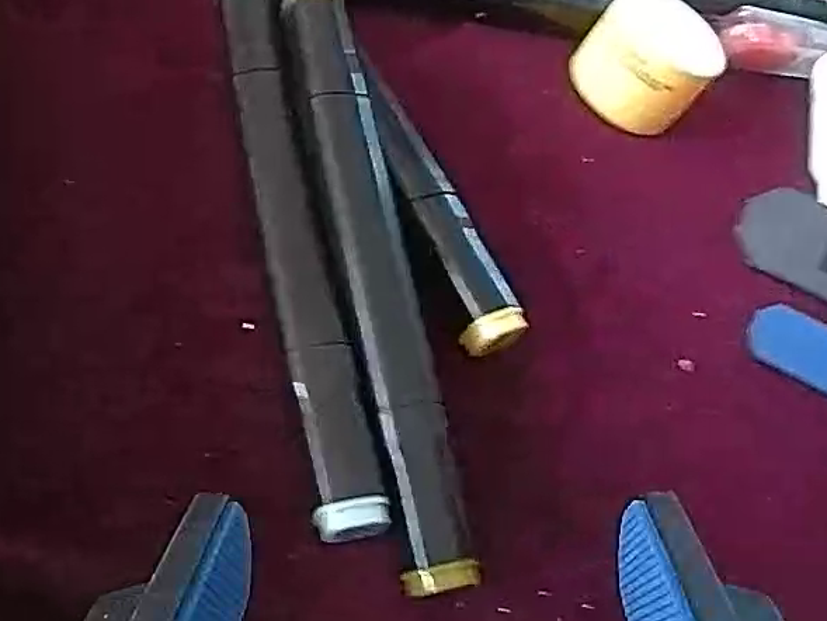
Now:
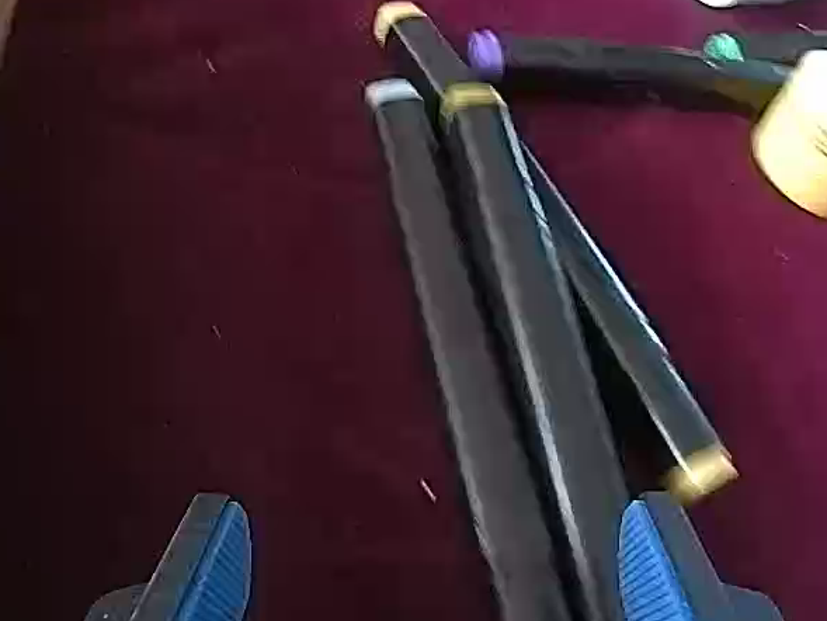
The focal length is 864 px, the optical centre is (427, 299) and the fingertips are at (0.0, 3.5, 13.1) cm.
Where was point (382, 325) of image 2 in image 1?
[212, 184]
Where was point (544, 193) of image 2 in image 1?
[370, 85]
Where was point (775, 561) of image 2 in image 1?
[565, 412]
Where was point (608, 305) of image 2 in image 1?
[421, 184]
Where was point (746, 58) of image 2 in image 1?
out of view
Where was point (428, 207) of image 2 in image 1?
[264, 88]
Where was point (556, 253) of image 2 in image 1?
[376, 137]
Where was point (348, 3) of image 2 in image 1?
out of view
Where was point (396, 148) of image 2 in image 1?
[239, 36]
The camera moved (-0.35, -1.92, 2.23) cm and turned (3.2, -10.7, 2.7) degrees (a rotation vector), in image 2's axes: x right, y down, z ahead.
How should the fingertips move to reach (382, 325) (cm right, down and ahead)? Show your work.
Match in image 1: (212, 184)
Lens distortion: small
Without the rotation = (212, 184) rotated by (-3.2, 10.7, -2.7) degrees = (374, 242)
Parallax in y = 242 - 325 = -83 px
Pixels from centre = 242 - 299 = -57 px
Depth = (focal length * move down - pixels from centre * move ahead) / parallax = (864 * (-1.92) - (-57) * 2.23) / (-83) = (-1658.88 - (-127.11)) / (-83) = -1531.77 / (-83) = 18.5 cm
Right of the camera = (x - centre x) * depth / focal length = (382 - 427) * 18.5 / 864 = -1.0 cm
Down from the camera = (y - centre y) * depth / focal length = (325 - 299) * 18.5 / 864 = 0.6 cm
Offset = (right, down, depth) - fingertips = (-1.0, 0.6, 18.5) - (0.0, 3.5, 13.1) = (-1.0, -2.9, 5.4) cm
Is that point where the fingertips would close? no
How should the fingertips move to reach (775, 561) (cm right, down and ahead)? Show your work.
Match in image 1: (565, 412)
Lens distortion: too large to triangulate
Depth ~ 16.7 cm
Right of the camera ~ 7.4 cm
Down from the camera ~ 5.6 cm
Offset = (right, down, depth) - fingertips = (7.4, 5.6, 16.7) - (0.0, 3.5, 13.1) = (7.4, 2.1, 3.6) cm
Is that point where the fingertips would close? no
